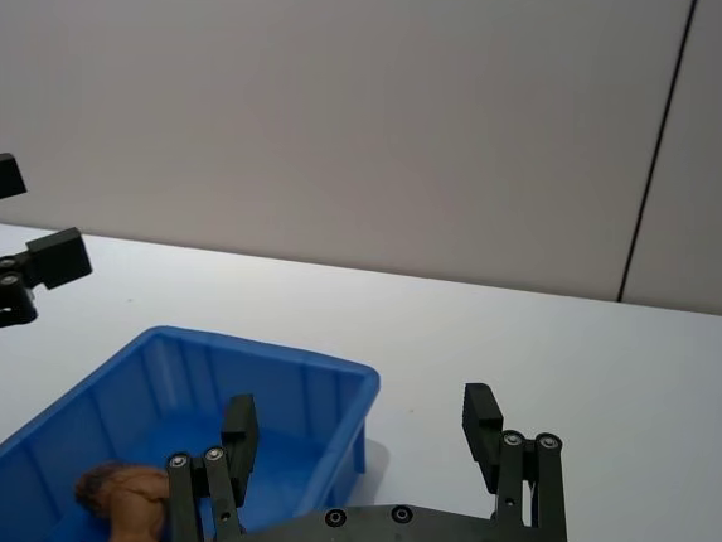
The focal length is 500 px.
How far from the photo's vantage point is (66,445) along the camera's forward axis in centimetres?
28.9

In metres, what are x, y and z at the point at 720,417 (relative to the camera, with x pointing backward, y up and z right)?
(-0.372, -0.109, 0.267)

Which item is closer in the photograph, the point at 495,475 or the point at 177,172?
the point at 495,475

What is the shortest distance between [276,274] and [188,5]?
0.304 metres

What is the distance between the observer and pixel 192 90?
56.0 cm

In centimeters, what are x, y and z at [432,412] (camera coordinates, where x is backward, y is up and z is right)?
(-38.3, -10.9, 5.5)

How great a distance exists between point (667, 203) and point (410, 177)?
24.4cm

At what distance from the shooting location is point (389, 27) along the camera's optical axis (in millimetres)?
476

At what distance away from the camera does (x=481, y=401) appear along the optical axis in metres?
0.159

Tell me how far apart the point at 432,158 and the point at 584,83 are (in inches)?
5.96

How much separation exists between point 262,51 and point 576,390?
445 millimetres

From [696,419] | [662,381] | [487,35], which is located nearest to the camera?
[696,419]

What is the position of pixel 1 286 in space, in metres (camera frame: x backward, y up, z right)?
(-0.161, -0.005, -0.120)

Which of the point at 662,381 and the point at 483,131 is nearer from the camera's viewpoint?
the point at 662,381

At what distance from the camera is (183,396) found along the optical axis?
373 millimetres

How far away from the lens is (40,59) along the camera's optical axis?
596 mm

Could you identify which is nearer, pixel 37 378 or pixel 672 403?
pixel 672 403

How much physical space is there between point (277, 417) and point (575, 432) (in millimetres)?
216

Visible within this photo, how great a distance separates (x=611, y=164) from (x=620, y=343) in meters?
0.165

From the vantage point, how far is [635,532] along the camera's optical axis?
11.50 inches

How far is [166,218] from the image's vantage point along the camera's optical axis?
2.152 feet

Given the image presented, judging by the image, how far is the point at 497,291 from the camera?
0.539 metres

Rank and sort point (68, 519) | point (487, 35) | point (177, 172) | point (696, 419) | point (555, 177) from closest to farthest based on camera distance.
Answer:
point (68, 519) → point (696, 419) → point (487, 35) → point (555, 177) → point (177, 172)
